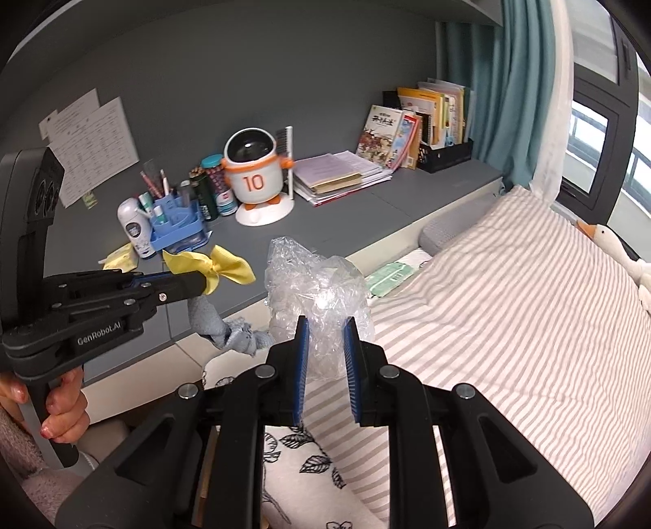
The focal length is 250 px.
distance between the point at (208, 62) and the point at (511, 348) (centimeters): 100.8
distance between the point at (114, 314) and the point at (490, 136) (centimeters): 126.1
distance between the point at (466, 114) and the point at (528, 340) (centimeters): 85.0
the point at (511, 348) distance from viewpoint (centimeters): 38.7
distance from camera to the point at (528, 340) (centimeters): 39.0
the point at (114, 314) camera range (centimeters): 8.4
